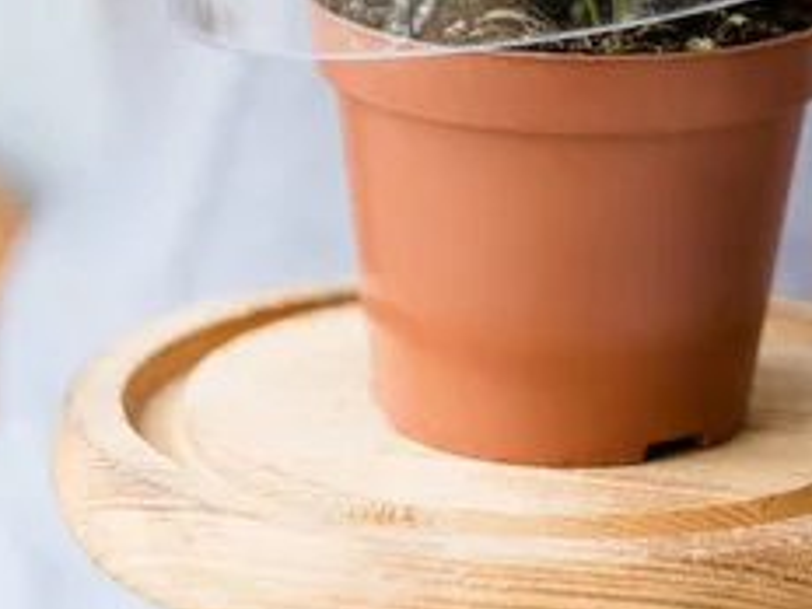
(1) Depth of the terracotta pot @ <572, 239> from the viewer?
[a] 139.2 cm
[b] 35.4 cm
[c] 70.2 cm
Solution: c
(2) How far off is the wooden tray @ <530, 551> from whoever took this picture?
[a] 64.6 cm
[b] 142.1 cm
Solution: a
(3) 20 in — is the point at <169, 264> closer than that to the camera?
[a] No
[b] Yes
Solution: a
